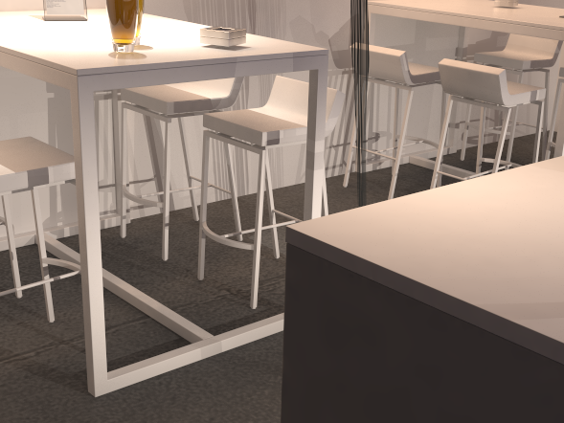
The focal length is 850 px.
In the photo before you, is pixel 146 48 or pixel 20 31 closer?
pixel 146 48

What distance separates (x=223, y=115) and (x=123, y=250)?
957mm

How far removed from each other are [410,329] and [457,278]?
0.09 meters

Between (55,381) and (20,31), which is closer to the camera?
(55,381)

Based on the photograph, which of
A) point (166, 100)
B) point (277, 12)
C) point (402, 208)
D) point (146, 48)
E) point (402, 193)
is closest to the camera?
point (402, 208)

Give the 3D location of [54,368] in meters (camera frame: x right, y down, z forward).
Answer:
(-0.80, 0.56, 3.03)

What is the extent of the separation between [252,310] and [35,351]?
0.87 m

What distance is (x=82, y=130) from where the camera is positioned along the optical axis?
256 cm

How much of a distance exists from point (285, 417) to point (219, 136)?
91.4 inches

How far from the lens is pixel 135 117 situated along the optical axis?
4.42 m

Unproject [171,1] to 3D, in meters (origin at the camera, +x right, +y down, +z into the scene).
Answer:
(-0.55, -1.06, 4.38)

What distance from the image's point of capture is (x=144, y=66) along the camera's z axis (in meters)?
2.64

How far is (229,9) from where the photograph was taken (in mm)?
4616

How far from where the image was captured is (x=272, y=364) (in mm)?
3095

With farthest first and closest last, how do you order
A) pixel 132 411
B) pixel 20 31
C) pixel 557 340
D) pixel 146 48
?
pixel 20 31 > pixel 146 48 > pixel 132 411 > pixel 557 340

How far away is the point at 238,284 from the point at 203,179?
0.49m

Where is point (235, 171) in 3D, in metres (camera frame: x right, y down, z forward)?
(-0.27, -0.23, 4.94)

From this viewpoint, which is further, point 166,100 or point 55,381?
point 166,100

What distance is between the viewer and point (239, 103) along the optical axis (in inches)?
190

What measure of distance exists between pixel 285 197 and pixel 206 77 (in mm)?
2260

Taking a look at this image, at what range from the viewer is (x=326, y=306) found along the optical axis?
1.20m

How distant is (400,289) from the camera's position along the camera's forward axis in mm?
1079

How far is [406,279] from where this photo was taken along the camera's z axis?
1.07m
